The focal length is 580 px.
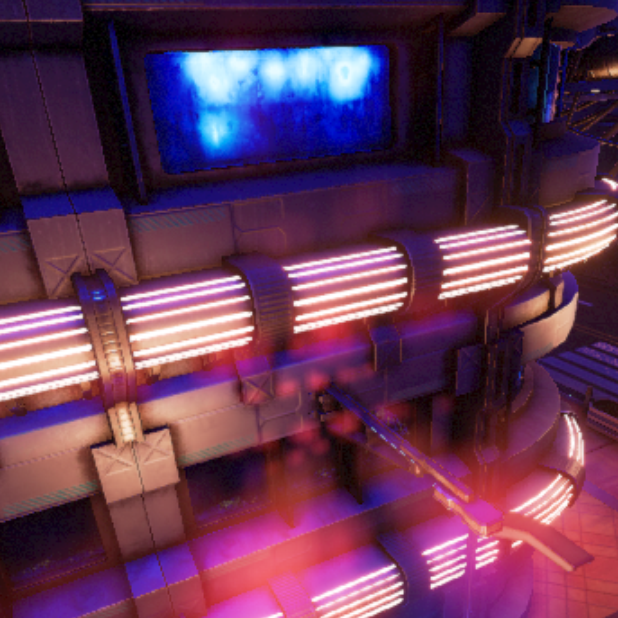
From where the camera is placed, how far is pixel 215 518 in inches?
316

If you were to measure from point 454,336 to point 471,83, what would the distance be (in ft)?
10.5

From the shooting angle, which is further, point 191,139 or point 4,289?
point 191,139

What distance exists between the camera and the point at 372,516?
27.8 feet

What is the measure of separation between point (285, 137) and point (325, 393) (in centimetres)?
311

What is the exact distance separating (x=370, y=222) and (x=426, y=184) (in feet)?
2.85

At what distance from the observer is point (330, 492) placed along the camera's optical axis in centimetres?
865

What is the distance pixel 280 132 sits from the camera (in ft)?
23.5

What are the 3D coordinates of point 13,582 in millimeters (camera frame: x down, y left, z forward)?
(3563, 3834, 7001)

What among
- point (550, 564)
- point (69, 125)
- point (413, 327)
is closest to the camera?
point (69, 125)

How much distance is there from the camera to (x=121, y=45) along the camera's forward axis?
6093 mm

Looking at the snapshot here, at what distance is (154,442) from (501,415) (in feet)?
21.1

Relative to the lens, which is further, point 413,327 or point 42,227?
point 413,327

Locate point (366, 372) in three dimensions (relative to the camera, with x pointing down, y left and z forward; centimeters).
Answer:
(90, -78, 771)

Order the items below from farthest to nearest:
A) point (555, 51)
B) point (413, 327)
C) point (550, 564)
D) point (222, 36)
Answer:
point (550, 564) → point (555, 51) → point (413, 327) → point (222, 36)

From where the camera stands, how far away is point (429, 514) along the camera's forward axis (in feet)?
29.6

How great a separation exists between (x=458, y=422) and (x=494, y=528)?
14.7 ft

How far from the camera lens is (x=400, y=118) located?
761cm

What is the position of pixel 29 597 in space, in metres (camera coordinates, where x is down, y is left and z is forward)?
(3.73, 3.61, 6.94)

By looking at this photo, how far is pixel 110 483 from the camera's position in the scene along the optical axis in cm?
637

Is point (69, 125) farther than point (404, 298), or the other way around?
point (404, 298)

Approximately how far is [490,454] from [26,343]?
690 cm

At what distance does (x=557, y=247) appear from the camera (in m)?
7.55
